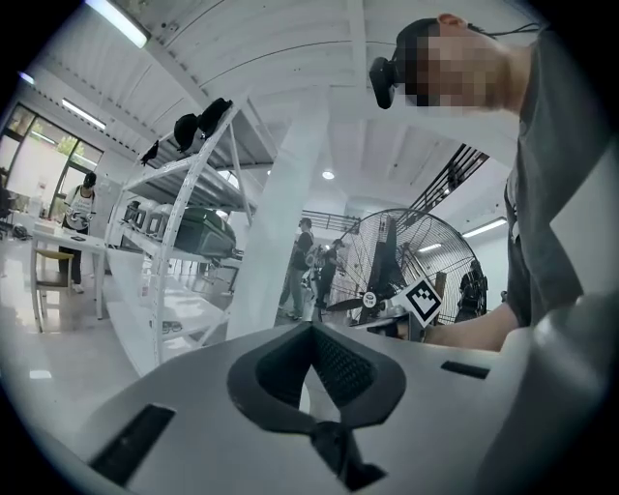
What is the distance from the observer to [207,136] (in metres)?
0.489

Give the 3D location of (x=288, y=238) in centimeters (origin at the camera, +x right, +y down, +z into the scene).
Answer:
(-12.4, -5.9, 89.2)

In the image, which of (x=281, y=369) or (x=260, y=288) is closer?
(x=281, y=369)

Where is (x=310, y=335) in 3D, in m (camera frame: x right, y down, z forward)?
(0.002, 0.063, 0.095)

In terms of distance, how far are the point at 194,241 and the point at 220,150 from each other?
0.895 meters

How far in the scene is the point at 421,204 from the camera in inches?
143.16

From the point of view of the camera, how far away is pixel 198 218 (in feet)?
2.117

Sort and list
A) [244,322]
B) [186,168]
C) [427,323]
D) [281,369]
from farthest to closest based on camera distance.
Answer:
[244,322] > [186,168] > [427,323] > [281,369]

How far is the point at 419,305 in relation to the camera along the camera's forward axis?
0.188 meters

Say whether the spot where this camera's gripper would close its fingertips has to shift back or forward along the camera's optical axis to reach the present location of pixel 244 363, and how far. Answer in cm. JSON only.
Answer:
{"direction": "back", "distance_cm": 5.7}

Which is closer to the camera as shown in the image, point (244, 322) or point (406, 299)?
point (406, 299)

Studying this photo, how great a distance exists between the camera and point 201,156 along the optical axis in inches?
18.57

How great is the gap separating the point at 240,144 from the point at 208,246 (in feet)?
2.675

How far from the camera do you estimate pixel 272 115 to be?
1.278 meters

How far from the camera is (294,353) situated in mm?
81

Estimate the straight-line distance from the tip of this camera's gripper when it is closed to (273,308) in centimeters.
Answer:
90.5

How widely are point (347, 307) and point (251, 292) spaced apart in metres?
0.539

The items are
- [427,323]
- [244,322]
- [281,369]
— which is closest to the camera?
[281,369]

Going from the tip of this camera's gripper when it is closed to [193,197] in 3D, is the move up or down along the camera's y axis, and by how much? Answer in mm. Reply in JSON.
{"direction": "up", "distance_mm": 498}

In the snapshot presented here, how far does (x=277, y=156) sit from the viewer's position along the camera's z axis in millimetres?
941

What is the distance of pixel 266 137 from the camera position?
2.912 feet

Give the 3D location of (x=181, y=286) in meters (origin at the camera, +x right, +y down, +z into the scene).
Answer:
(-1.207, 0.369, 1.096)

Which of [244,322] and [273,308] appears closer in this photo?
[244,322]

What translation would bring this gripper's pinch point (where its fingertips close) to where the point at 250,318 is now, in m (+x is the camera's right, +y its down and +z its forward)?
(-0.345, 0.361, 0.660)

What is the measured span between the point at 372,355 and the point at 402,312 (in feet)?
0.632

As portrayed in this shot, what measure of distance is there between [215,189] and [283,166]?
484 mm

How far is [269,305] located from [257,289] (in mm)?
140
